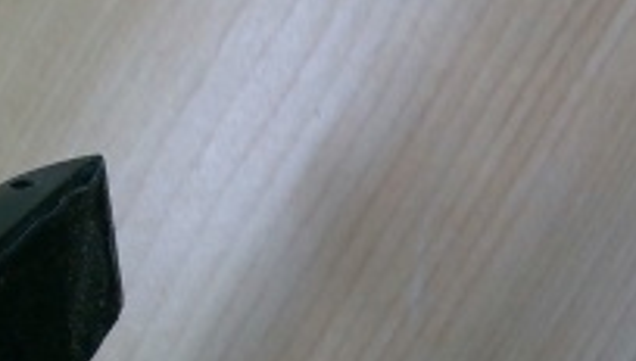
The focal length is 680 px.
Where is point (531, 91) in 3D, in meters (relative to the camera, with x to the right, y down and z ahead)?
(0.048, -0.020, 0.147)

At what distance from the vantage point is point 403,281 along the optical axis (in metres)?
0.156

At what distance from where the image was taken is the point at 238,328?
0.540 feet

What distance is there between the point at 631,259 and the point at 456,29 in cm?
6.5

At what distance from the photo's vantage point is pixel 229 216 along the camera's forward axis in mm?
162

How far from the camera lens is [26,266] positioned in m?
0.074

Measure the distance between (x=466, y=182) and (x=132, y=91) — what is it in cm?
8.0

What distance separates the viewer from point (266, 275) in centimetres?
16.2

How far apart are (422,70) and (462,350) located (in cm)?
6.5

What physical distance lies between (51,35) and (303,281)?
0.273 feet

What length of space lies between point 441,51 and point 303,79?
32mm

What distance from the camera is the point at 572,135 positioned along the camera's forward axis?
14.7 centimetres

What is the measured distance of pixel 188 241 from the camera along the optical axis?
0.164 m

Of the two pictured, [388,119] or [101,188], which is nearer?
[101,188]

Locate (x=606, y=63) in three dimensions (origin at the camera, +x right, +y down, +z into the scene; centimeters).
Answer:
(6.4, -2.6, 14.4)

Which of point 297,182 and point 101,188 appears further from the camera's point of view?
point 297,182

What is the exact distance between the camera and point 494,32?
147 mm

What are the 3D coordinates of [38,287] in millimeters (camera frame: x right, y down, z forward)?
(-30, 12, 76)

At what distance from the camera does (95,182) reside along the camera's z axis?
8.8 centimetres
